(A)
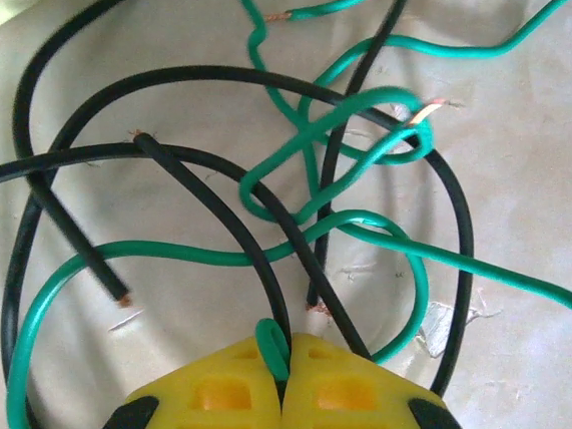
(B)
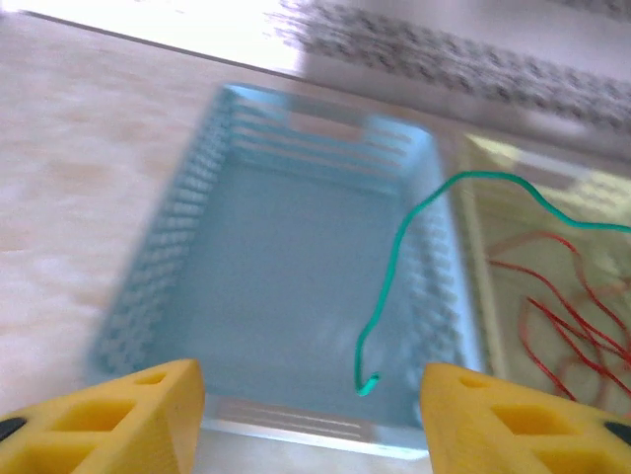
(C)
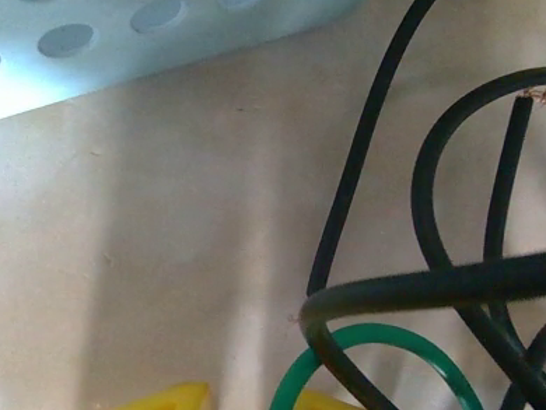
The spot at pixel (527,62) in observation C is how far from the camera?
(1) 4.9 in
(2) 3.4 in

1

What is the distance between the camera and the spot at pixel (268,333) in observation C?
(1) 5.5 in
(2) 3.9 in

2

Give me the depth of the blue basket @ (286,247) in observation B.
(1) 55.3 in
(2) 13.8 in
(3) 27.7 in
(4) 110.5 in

2

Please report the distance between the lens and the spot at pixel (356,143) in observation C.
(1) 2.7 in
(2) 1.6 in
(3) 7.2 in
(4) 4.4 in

4

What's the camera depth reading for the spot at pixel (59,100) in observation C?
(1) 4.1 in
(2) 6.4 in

1

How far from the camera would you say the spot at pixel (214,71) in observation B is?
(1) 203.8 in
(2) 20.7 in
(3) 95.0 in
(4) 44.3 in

2

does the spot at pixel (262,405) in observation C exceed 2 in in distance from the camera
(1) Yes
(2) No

1

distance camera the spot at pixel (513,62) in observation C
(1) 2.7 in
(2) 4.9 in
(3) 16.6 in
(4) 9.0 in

2

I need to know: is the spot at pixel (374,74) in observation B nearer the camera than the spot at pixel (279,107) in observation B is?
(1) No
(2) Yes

1

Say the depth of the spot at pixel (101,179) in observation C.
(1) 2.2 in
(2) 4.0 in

2

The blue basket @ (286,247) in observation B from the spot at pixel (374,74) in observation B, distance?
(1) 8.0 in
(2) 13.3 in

2

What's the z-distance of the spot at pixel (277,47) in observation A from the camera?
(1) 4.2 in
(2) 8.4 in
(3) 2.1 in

1

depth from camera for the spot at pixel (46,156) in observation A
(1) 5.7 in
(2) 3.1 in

2

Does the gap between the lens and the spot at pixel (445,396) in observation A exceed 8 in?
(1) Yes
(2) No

2

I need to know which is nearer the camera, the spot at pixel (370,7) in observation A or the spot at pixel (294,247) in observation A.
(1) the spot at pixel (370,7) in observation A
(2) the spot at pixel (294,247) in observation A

2

